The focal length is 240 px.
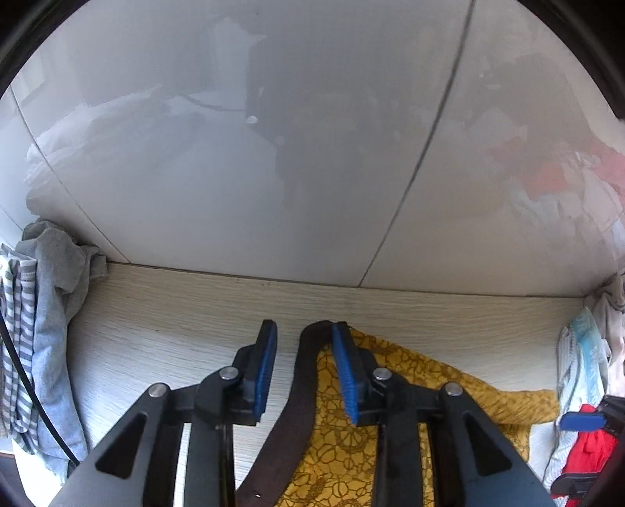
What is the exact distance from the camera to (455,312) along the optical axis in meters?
0.221

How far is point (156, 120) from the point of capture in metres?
0.084

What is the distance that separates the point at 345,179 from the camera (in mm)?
117

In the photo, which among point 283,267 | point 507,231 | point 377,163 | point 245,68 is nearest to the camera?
point 245,68

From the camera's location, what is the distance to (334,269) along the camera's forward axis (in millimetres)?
201

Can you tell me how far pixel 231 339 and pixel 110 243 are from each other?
0.166 metres

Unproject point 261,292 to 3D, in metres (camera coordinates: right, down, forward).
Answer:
(-0.041, 0.025, 0.225)

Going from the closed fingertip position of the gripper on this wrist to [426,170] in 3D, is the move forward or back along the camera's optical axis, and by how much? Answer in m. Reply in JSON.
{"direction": "back", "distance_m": 0.027}

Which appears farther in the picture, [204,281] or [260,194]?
[204,281]

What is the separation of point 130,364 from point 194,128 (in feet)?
0.744

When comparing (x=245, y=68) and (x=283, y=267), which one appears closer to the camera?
(x=245, y=68)

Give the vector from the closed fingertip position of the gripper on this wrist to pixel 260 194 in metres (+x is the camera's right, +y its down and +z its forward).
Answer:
(-0.025, -0.076, 0.001)

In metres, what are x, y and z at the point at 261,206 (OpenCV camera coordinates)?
(-0.026, -0.036, 0.140)

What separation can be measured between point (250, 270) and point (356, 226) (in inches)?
4.34

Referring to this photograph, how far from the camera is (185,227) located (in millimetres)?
164

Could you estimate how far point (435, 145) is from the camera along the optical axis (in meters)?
0.089

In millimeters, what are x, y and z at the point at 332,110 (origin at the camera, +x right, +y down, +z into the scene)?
(12, -64, 83)

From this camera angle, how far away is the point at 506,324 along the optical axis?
21.4 cm

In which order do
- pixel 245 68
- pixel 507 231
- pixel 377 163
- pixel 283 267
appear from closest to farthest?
pixel 245 68 → pixel 377 163 → pixel 507 231 → pixel 283 267

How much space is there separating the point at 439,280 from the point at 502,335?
0.434ft

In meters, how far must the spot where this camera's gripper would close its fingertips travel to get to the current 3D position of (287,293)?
0.098

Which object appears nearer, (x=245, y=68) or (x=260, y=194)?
(x=245, y=68)

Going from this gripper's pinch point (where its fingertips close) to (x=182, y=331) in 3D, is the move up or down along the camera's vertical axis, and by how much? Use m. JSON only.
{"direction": "down", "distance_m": 0.028}

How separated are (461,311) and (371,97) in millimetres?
239

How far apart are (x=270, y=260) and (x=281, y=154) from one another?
0.347ft

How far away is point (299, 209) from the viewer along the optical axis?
141 millimetres

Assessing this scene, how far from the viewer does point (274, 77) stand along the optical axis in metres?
0.070
